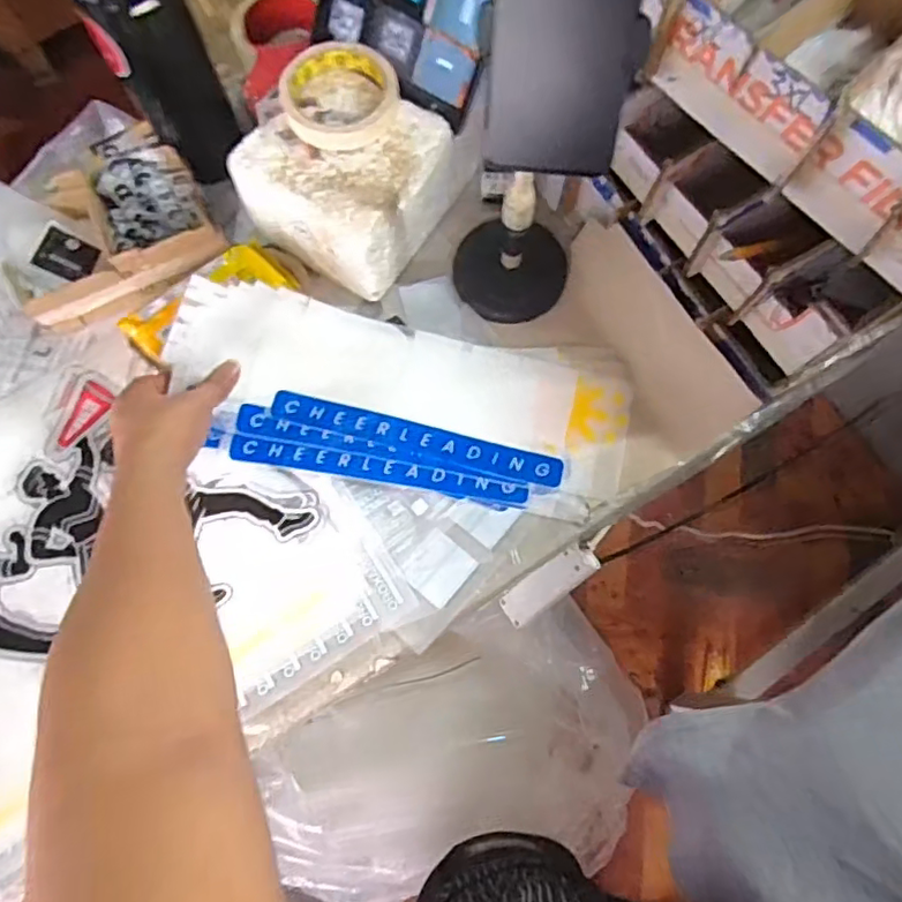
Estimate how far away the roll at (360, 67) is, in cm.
55.6
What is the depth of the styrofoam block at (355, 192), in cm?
60.3
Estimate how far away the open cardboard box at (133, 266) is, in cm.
62.2
